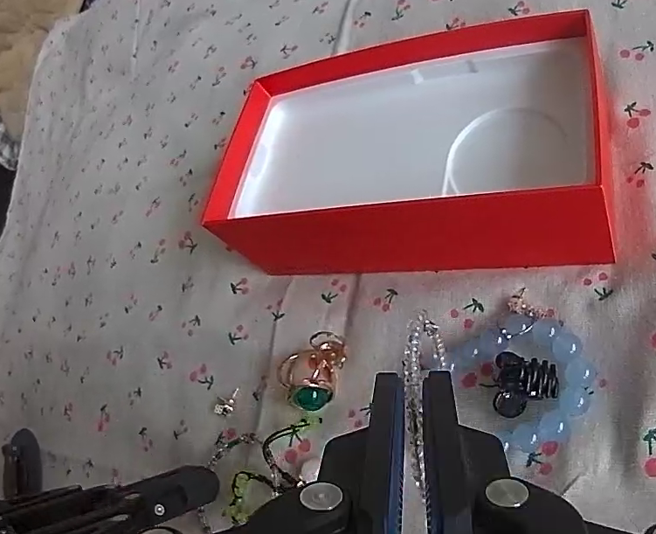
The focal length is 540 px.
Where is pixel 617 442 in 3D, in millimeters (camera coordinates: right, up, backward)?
(100, -64, -162)

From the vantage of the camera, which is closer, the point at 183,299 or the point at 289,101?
the point at 289,101

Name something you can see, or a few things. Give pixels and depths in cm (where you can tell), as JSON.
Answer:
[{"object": "clear beaded bracelet", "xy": [419, 350]}, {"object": "black clip", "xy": [523, 379], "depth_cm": 18.8}, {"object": "open red box", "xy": [411, 231], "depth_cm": 20.7}]

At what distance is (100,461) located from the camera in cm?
30.4

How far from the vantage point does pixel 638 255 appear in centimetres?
18.4

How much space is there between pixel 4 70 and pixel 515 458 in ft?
3.384

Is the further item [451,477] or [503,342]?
[503,342]

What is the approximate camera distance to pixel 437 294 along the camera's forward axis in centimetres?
23.0

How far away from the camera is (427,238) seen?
20.9cm

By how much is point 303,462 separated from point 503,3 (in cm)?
26.6

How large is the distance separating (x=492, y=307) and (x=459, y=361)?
0.026 m

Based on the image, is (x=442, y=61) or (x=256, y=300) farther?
(x=256, y=300)

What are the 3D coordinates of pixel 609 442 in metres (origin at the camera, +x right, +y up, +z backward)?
(0.097, -0.064, -0.164)

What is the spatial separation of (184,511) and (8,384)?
1.014 feet

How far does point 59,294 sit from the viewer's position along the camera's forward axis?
41.9cm

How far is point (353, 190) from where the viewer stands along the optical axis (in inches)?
9.36

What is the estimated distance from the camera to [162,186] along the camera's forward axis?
380mm

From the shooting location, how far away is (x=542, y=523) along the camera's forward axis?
6.6 centimetres
